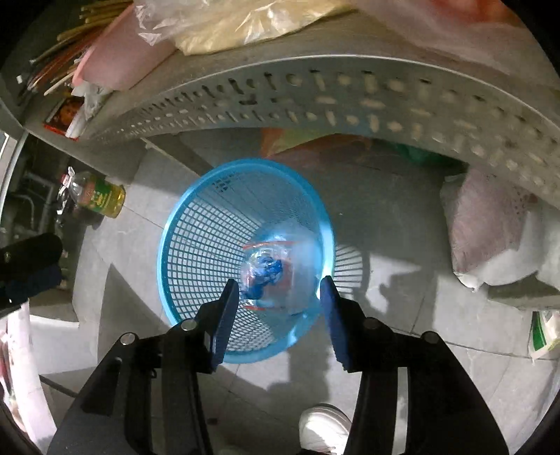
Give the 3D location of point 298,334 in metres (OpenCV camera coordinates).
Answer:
(0.020, 0.095, 0.182)

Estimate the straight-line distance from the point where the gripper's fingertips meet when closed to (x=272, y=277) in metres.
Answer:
0.256

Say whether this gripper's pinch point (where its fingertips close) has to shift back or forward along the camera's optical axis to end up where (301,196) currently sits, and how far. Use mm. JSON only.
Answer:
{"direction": "forward", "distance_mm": 108}

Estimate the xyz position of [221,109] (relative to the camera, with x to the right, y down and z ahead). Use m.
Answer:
(-0.040, -0.087, 0.133)

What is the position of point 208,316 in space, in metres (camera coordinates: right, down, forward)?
(-0.028, 0.035, 0.081)

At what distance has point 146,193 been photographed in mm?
743

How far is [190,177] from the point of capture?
0.641 m

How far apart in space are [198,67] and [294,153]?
0.278 metres

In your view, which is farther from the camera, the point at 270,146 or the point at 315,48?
the point at 270,146

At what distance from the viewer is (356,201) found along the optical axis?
40.9cm

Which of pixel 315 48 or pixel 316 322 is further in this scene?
pixel 316 322

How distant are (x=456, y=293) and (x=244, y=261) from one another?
426mm

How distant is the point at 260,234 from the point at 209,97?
32.1 cm

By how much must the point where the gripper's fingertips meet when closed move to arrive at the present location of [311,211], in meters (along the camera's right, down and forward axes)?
(0.035, -0.058, 0.094)

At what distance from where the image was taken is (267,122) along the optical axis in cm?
13.2

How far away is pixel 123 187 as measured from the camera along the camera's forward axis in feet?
2.753

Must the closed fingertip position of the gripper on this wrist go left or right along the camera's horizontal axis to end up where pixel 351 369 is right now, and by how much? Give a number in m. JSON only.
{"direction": "right", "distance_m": 0.025}

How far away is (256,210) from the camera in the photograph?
375 mm

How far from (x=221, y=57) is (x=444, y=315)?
0.471 meters

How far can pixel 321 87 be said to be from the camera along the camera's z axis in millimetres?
85

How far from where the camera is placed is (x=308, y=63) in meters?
0.073

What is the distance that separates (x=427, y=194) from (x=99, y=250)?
1.341 m

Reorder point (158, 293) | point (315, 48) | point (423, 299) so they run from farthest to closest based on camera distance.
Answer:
point (158, 293) > point (423, 299) > point (315, 48)

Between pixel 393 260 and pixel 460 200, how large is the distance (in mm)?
167

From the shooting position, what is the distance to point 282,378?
0.378m

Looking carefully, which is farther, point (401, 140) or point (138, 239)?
point (138, 239)

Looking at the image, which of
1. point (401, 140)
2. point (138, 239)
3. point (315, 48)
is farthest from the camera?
point (138, 239)
